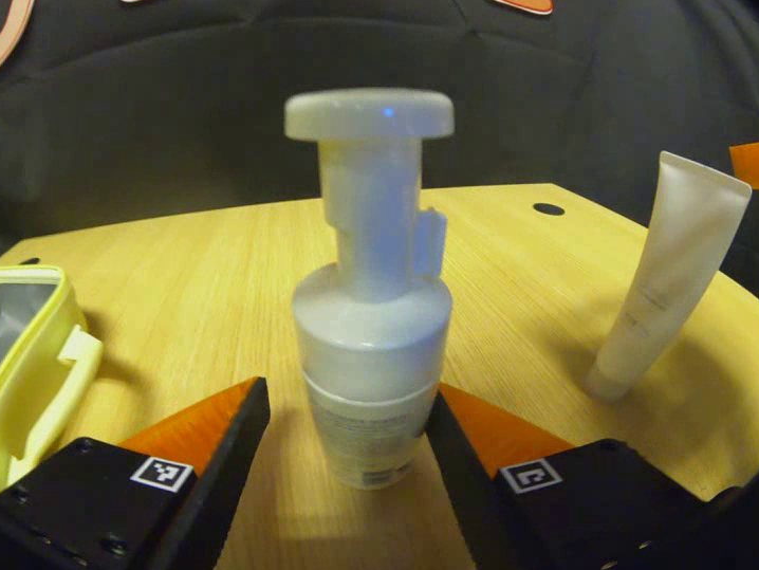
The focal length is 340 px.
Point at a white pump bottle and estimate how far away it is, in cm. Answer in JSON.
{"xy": [370, 329], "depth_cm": 8.0}
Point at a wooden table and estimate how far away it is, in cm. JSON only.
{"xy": [199, 287], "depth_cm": 32.8}
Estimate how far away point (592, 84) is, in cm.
47.6
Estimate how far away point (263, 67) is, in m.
0.40
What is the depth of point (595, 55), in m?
0.44
